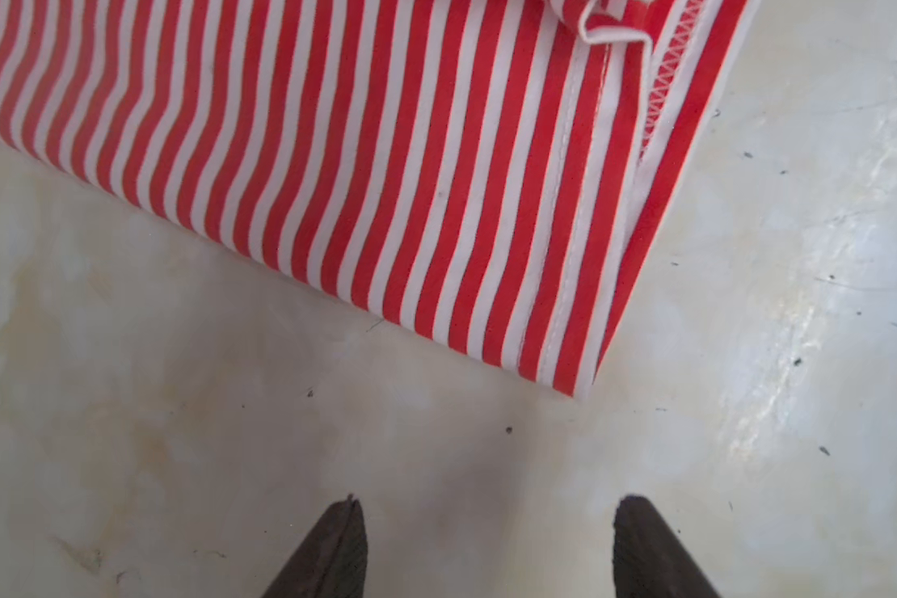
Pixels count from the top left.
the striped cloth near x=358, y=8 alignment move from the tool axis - Left: 0.031 m, then up: 0.074 m.
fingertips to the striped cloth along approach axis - 0.089 m.
